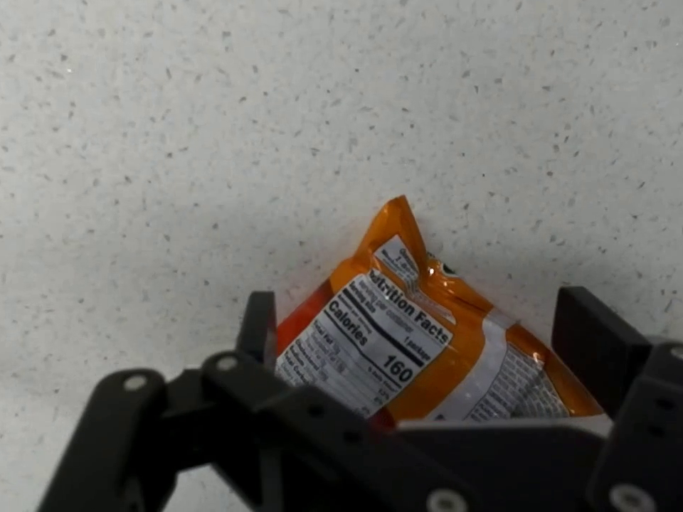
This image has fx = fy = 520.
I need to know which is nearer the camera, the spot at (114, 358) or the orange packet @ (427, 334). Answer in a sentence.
For the spot at (114, 358) versus the orange packet @ (427, 334), closer to the camera is the orange packet @ (427, 334).
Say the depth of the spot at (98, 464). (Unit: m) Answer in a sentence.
Relative to the camera, the spot at (98, 464) sits at a depth of 0.082 m.
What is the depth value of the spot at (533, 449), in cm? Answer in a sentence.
From the lens, the spot at (533, 449) is about 8.8 cm away.
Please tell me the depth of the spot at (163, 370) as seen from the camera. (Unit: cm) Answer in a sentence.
Along the camera's viewing axis, the spot at (163, 370) is 23.2 cm out.
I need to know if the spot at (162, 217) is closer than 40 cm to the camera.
yes
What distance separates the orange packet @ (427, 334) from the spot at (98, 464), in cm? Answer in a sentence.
From the orange packet @ (427, 334) to the spot at (98, 464) it is 12.7 cm.
